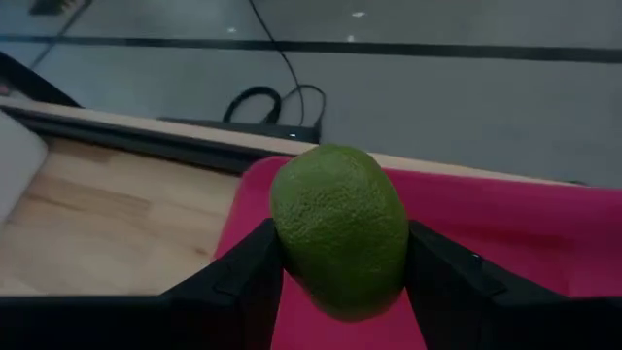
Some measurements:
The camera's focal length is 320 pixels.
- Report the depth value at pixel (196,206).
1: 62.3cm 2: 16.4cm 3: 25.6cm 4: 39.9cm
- 3: 25.6cm
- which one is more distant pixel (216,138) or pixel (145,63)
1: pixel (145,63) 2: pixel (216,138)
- 1: pixel (145,63)
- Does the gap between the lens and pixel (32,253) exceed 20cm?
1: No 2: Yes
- 2: Yes
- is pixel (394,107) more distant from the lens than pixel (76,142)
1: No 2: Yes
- 2: Yes
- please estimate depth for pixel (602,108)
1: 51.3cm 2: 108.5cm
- 2: 108.5cm
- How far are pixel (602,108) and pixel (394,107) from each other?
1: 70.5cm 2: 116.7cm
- 1: 70.5cm
